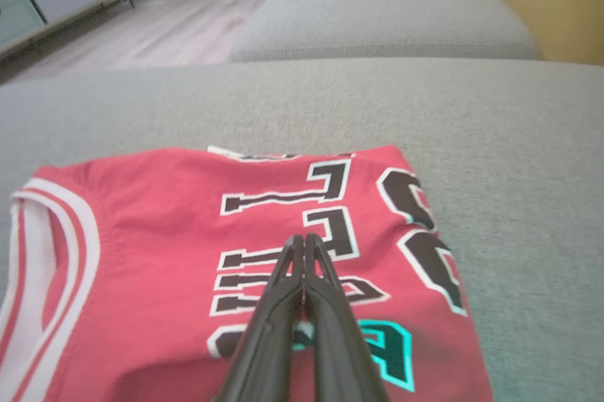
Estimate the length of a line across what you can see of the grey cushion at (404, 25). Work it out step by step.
True size ≈ 50.4 cm
Endpoints: (243, 27), (523, 25)
Size in pixels = sqrt((523 - 243)^2 + (27 - 25)^2) = 280 px
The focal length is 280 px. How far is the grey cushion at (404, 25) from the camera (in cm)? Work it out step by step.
Depth = focal length * true size / size in pixels = 280 * 50.4 / 280 = 50.4 cm
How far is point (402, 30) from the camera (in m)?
0.458
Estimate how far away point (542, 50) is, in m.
0.459
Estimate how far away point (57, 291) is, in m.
0.136
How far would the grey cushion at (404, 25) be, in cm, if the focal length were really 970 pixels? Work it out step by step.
Depth = focal length * true size / size in pixels = 970 * 50.4 / 280 = 174.6 cm
